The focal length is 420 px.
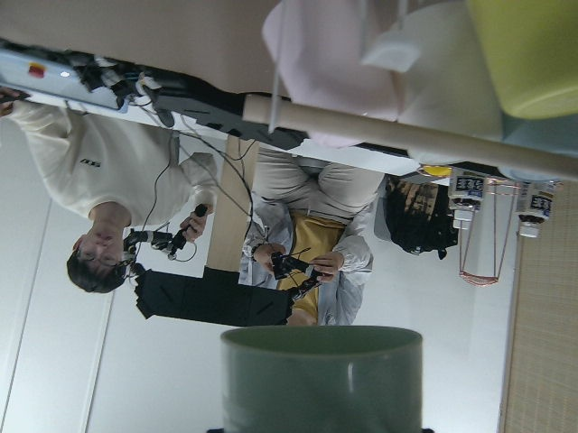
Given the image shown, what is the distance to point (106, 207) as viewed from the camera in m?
1.218

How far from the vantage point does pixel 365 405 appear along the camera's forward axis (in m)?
0.136

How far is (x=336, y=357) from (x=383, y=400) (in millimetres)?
23

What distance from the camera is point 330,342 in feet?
0.640

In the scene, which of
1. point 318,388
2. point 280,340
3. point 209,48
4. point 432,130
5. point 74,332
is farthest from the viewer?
point 74,332

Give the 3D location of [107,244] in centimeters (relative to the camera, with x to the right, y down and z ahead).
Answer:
(-49.0, 7.0, 113.4)

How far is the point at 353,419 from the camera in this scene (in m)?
0.134

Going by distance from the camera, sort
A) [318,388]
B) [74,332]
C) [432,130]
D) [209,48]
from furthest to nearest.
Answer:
[74,332], [209,48], [432,130], [318,388]

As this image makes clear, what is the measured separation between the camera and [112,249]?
1136 millimetres

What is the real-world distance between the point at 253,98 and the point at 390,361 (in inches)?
5.59

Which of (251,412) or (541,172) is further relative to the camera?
(541,172)

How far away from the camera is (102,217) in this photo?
119.4 cm

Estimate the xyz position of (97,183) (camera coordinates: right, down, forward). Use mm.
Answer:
(-559, -104, 1226)

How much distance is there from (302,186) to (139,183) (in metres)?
0.696

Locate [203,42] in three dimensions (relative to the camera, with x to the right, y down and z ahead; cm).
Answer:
(-10.1, -20.8, 49.5)

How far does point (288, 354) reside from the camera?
139mm

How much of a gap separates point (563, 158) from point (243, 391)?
0.190 metres

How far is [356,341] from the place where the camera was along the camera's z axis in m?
0.192

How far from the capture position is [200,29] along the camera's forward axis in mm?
470

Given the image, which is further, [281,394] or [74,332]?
[74,332]

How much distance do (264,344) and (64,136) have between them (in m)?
1.175

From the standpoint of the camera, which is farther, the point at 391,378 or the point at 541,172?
the point at 541,172

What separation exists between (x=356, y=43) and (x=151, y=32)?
0.327 metres
